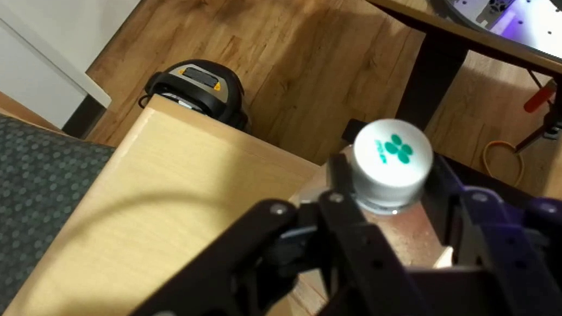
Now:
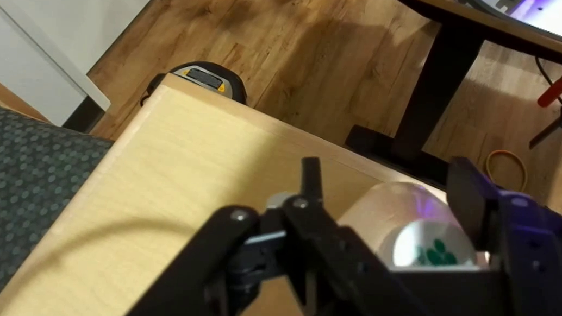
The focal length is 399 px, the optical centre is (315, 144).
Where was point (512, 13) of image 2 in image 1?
[492, 28]
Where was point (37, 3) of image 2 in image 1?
[32, 6]
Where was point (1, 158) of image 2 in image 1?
[4, 167]
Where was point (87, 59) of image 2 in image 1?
[85, 58]
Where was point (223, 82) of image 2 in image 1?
[219, 80]
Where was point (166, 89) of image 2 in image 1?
[152, 112]
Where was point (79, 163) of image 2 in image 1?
[78, 170]
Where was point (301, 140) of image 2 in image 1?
[283, 162]
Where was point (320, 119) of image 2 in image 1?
[318, 112]
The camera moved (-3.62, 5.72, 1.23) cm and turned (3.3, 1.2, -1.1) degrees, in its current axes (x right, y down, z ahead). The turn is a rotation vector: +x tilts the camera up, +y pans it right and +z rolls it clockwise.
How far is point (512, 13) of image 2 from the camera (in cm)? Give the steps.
In image 1: (492, 28)
Lens distortion: small
With the camera's turn undone = (492, 28) rotated by (-3.3, -1.2, 1.1) degrees = (482, 57)
Shift in y = 57 - 13 = 44 px
Pixels from centre = 57 - 144 = -87 px
Depth = (focal length × move down - pixels from centre × move ahead) / shift = (399 × 5.72 - (-87) × 1.23) / 44 = (2282.28 - (-107.01)) / 44 = 2389.29 / 44 = 54.3 cm
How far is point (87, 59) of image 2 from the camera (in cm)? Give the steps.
In image 1: (85, 58)
Lens distortion: small
With the camera's turn undone = (85, 58) rotated by (-3.3, -1.2, 1.1) degrees = (78, 76)
Shift in y = 76 - 59 = 17 px
Pixels from centre = 76 - 144 = -68 px
Depth = (focal length × move down - pixels from centre × move ahead) / shift = (399 × 5.72 - (-68) × 1.23) / 17 = (2282.28 - (-83.64)) / 17 = 2365.92 / 17 = 139.2 cm
